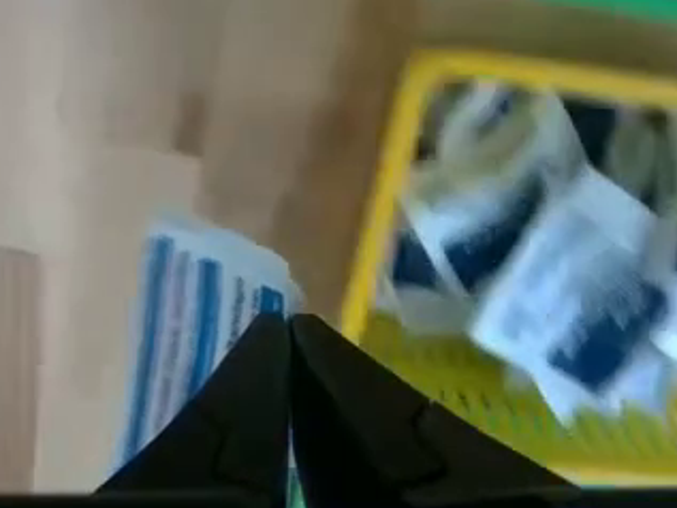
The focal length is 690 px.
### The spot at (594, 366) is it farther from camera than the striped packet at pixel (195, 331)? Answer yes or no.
Yes

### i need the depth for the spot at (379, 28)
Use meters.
It's about 0.192 meters away.

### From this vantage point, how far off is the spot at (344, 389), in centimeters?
Approximately 8.3 centimeters.

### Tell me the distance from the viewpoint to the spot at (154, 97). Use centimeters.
Approximately 19.3 centimeters.

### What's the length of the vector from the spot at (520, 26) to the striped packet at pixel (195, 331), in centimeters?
They're about 12.3 centimeters apart.

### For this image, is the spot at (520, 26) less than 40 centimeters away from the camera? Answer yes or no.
Yes

